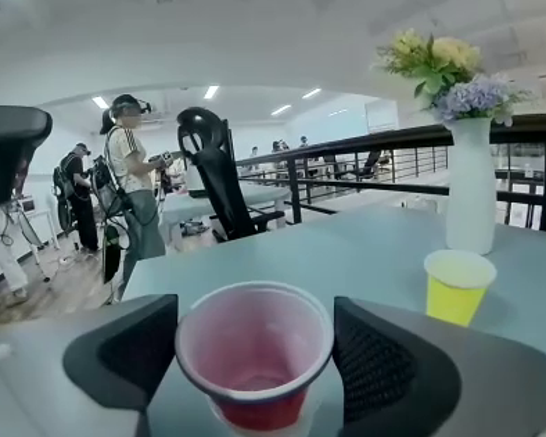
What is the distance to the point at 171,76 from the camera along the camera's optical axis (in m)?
2.189

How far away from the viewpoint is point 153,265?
1.448 feet

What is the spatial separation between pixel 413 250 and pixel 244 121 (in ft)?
17.081

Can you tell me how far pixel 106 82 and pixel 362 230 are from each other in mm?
3128

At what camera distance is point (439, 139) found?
23.79 inches

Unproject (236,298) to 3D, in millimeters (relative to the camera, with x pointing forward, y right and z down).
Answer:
(95, -17, 38)

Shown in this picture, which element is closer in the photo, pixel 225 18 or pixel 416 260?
pixel 416 260

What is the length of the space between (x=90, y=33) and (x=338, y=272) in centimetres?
354.0

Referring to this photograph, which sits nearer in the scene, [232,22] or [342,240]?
[342,240]

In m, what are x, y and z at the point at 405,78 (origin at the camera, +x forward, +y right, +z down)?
(0.291, 0.237, -0.237)

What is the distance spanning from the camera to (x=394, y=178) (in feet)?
14.595

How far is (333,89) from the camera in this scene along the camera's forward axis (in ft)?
11.162

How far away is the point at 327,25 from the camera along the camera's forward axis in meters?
2.865

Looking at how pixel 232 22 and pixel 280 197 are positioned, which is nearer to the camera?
pixel 280 197

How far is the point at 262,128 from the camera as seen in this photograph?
5.044 m

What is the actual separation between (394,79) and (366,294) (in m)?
5.694

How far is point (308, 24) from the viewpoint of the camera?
8.925 ft

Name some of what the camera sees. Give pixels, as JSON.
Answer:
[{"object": "small yellow plastic cup", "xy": [458, 285]}]
